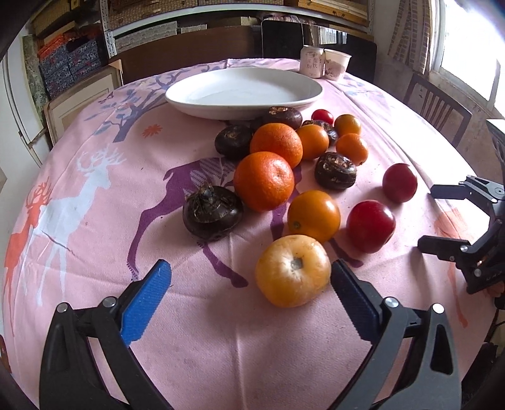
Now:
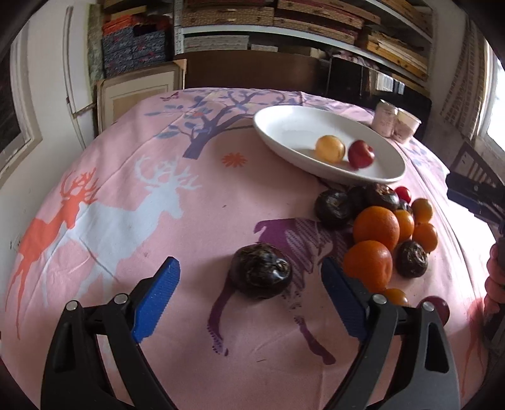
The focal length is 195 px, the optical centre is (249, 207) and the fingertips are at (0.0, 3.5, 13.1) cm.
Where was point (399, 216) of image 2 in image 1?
[303, 130]
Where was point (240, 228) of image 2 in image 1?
[152, 180]
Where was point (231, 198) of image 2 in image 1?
[147, 160]
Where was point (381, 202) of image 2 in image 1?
[273, 119]
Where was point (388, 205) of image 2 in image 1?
[283, 120]
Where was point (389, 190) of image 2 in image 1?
[288, 109]
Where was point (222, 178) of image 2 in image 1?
[141, 148]
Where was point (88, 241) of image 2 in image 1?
[48, 230]
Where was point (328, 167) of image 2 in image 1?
[227, 107]
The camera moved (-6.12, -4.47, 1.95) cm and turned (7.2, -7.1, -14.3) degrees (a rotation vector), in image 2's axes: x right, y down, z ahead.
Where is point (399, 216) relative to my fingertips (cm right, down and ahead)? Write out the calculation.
Match in image 1: (303, 130)
Lens distortion: too large to triangulate
Estimated depth ≈ 15.5 cm
Right of the camera ≈ 15.2 cm
Down from the camera ≈ 0.9 cm
Offset = (right, down, depth) - fingertips = (15.2, 0.9, 15.5) - (0.0, 3.5, 13.1) = (15.2, -2.6, 2.4) cm
Between the fingers? no
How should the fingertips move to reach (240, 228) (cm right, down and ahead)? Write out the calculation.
Match in image 1: (152, 180)
Lens distortion: too large to triangulate
Estimated depth ≈ 17.5 cm
Right of the camera = (x - centre x) × depth / focal length = (240 - 249) × 17.5 / 195 = -0.8 cm
Down from the camera = (y - centre y) × depth / focal length = (228 - 207) × 17.5 / 195 = 1.9 cm
Offset = (right, down, depth) - fingertips = (-0.8, 1.9, 17.5) - (0.0, 3.5, 13.1) = (-0.8, -1.6, 4.4) cm
Between the fingers? no
